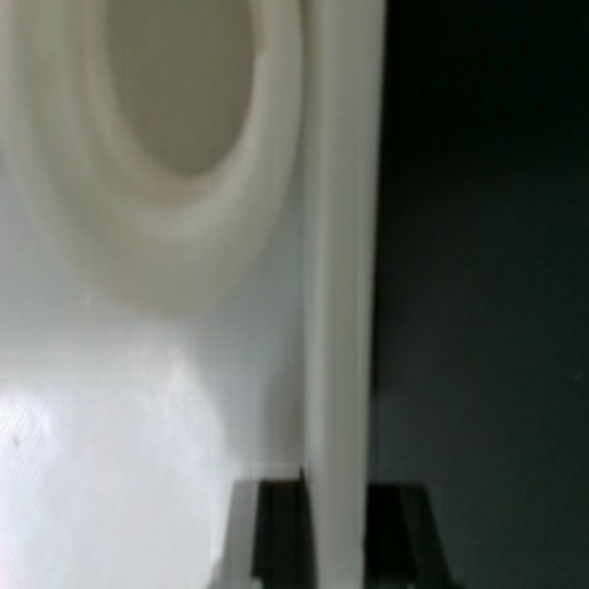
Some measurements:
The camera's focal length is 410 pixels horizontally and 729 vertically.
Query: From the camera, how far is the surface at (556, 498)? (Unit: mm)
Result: 129
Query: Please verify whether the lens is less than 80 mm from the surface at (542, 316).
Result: Nope.
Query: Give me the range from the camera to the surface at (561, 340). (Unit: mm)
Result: 118
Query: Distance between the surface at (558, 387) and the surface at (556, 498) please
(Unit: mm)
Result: 22
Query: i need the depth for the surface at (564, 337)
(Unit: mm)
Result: 118
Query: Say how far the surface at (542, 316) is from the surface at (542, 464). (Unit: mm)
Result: 28
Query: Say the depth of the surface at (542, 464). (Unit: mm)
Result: 126
